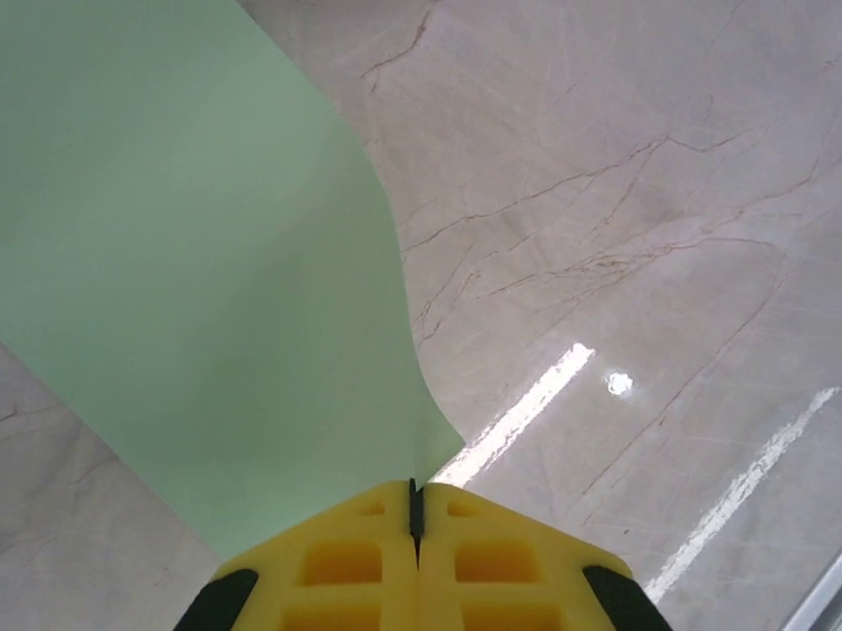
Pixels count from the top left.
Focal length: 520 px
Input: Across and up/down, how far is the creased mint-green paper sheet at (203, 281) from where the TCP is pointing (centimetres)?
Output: Left: 5.7 cm / up: 2.0 cm.
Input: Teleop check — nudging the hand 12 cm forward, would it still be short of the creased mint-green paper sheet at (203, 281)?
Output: No.
